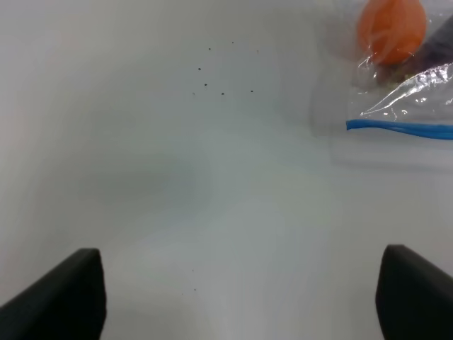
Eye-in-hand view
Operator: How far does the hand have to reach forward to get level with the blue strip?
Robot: 32.3 centimeters
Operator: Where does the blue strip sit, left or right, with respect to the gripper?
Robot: Right
